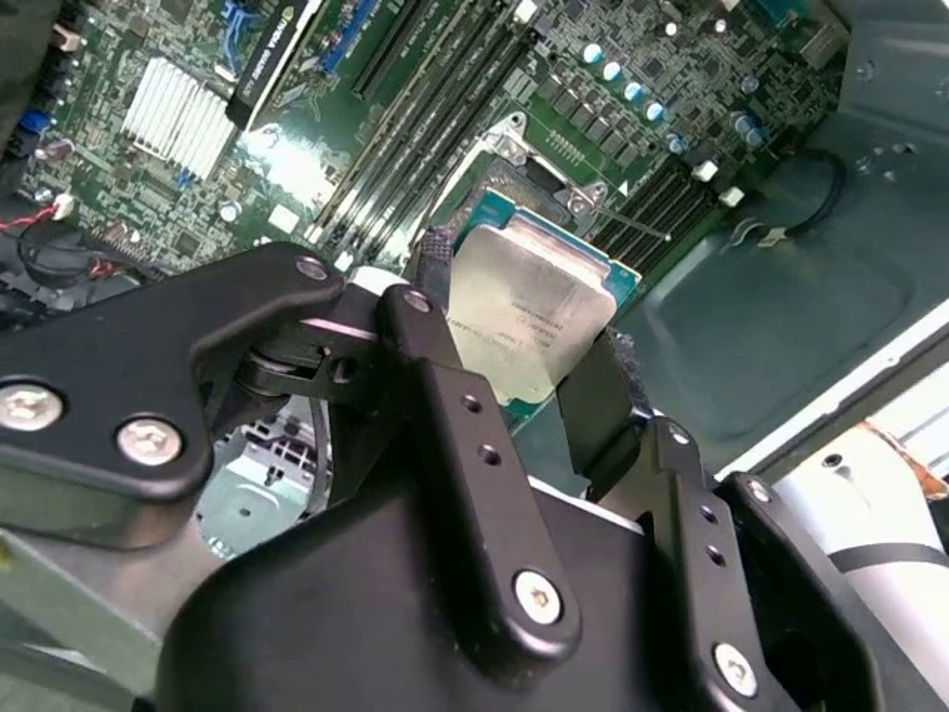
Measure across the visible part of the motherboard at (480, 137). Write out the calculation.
True span: about 38.1 cm
Endpoints: (43, 137), (804, 137)
Apparent span = 804 - 43 = 761 px
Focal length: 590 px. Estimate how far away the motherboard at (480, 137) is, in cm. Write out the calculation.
Depth = focal length * true span / apparent span = 590 * 38.1 / 761 = 29.5 cm
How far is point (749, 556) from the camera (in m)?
0.105
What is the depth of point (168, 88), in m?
0.275
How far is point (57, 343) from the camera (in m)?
0.065
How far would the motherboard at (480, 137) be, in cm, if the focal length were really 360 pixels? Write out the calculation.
Depth = focal length * true span / apparent span = 360 * 38.1 / 761 = 18.0 cm
